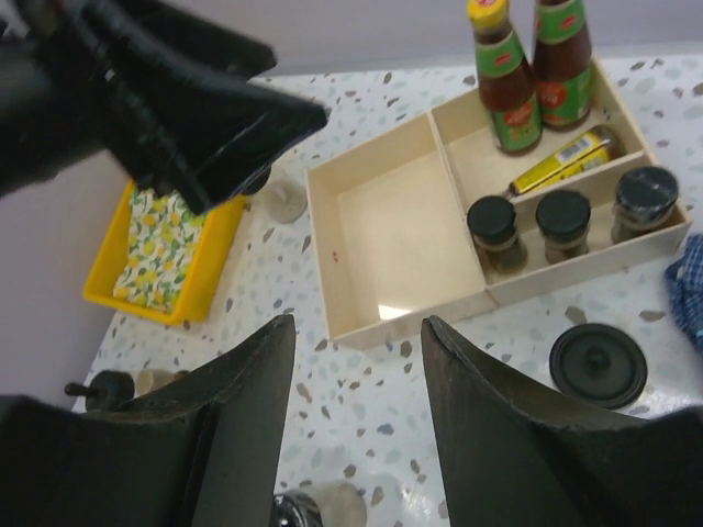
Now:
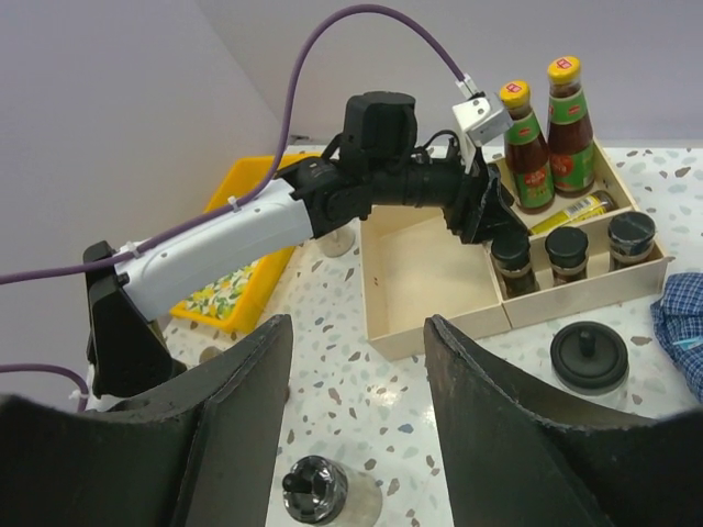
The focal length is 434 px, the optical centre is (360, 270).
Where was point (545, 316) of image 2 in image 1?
[537, 291]
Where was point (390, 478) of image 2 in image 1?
[373, 486]
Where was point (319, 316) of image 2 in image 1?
[277, 298]
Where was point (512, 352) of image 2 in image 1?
[501, 336]
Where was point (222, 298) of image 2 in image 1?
[166, 282]
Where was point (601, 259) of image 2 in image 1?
[603, 211]
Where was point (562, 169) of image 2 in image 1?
[553, 100]
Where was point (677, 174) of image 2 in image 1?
[695, 91]
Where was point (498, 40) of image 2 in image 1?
out of view
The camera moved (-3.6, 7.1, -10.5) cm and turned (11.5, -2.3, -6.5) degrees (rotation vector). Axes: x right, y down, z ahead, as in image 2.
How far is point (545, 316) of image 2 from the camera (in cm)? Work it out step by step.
In image 1: (537, 291)
Lens distortion: small
With the camera's turn undone = (537, 291) rotated by (-11.5, 2.3, 6.5) degrees = (556, 404)
Disparity in y = 404 − 316 = 88 px
Pixels from centre = 404 − 270 = 134 px
Depth = (focal length × move down − pixels from centre × move ahead) / disparity = (434 × 7.1 − 134 × (-10.5)) / 88 = (3081.4 − (-1407)) / 88 = 4488.4 / 88 = 51.0 cm
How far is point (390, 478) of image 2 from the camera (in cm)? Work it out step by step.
In image 1: (373, 486)
Lens distortion: small
With the camera's turn undone = (373, 486) rotated by (-11.5, 2.3, 6.5) degrees = (360, 610)
Disparity in y = 610 − 478 = 132 px
Pixels from centre = 610 − 270 = 340 px
Depth = (focal length × move down − pixels from centre × move ahead) / disparity = (434 × 7.1 − 340 × (-10.5)) / 132 = (3081.4 − (-3570)) / 132 = 6651.4 / 132 = 50.4 cm
